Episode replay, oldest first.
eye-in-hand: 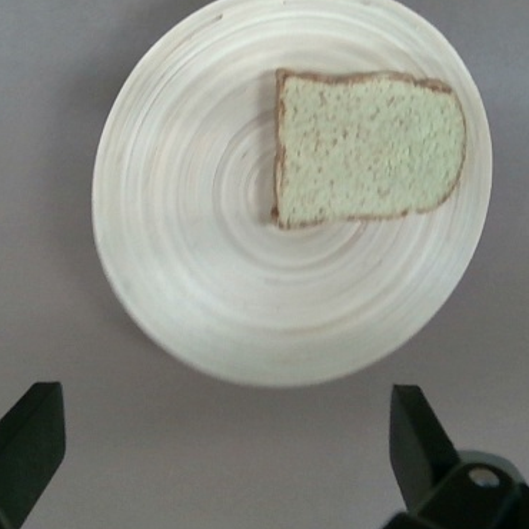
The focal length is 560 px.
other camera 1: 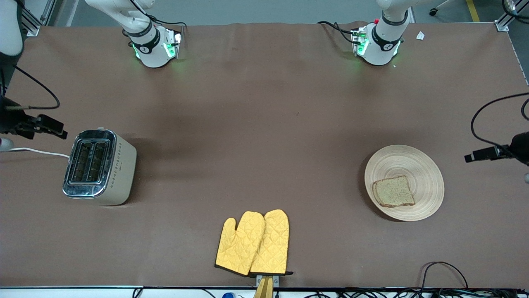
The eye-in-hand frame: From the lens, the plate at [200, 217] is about 41.5 centimeters away.
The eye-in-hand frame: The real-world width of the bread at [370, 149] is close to 14.3 centimeters.
